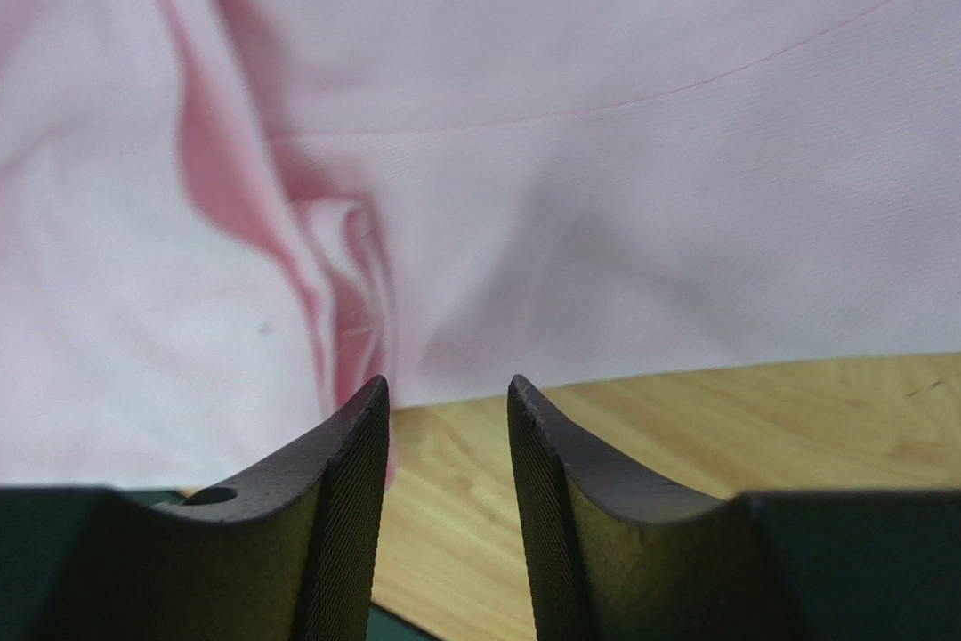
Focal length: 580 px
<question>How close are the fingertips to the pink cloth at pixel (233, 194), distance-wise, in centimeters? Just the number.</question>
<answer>8.6</answer>
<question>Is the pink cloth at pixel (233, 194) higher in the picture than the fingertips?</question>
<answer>yes</answer>
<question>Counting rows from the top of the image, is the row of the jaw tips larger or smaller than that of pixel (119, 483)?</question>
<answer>smaller</answer>
